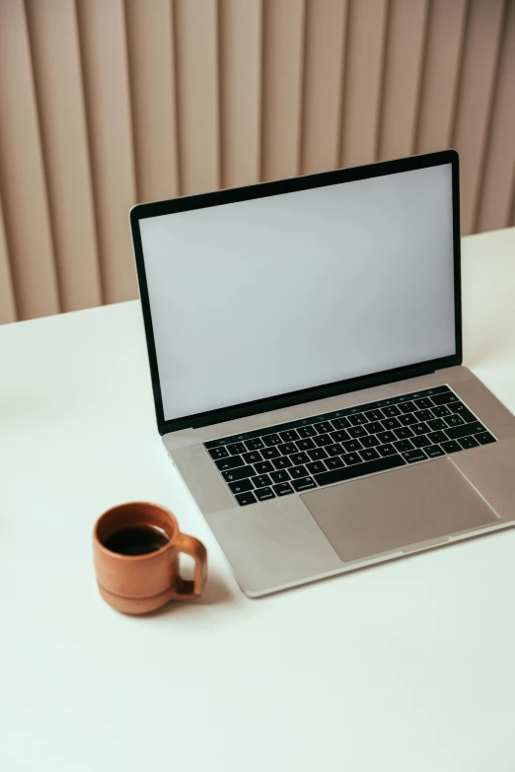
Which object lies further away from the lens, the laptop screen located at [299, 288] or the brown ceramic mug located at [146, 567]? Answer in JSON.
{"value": "laptop screen"}

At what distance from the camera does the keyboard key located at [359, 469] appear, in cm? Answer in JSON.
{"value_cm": 139.1}

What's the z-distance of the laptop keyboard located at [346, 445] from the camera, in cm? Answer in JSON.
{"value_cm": 142.2}

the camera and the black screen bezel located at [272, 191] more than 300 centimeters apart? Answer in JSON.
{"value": false}

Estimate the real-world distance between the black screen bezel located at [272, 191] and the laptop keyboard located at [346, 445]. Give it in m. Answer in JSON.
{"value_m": 0.262}

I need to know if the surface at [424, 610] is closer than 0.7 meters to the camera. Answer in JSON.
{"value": false}

